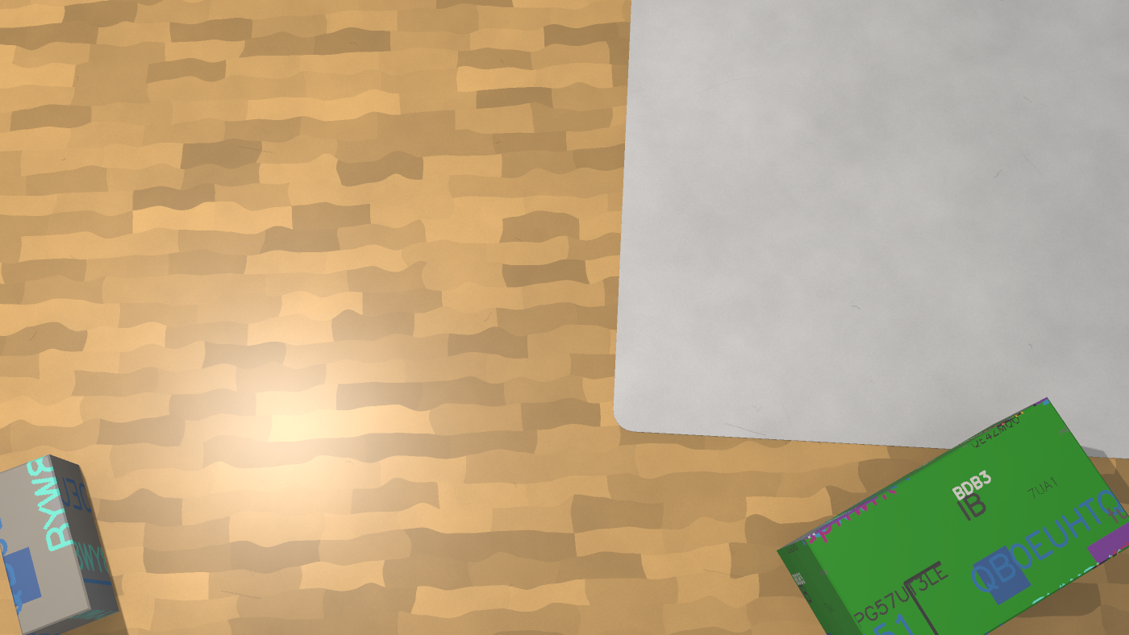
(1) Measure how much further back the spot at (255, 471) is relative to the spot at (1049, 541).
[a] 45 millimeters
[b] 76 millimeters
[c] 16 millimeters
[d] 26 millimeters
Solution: b
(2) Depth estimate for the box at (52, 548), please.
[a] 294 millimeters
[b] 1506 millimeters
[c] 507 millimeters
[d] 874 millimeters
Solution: c
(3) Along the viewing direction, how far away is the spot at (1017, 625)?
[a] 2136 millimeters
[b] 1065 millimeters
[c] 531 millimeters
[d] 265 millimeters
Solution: c
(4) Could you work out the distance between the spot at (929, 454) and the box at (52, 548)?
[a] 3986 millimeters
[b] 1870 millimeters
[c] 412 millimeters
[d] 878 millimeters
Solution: c
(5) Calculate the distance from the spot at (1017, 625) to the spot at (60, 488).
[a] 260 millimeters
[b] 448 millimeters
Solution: b
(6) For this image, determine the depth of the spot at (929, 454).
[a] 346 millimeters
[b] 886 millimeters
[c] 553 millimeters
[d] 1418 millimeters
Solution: c
